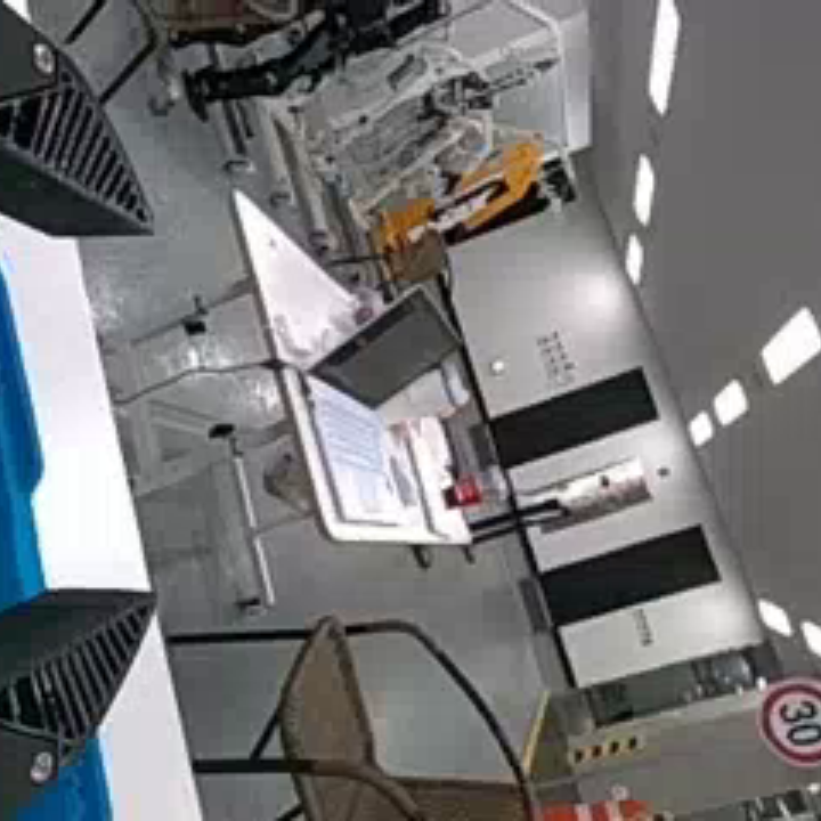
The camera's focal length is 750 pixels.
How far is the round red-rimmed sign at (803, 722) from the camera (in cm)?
410.8
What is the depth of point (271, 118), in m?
4.384
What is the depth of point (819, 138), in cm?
364.4
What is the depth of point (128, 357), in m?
1.335
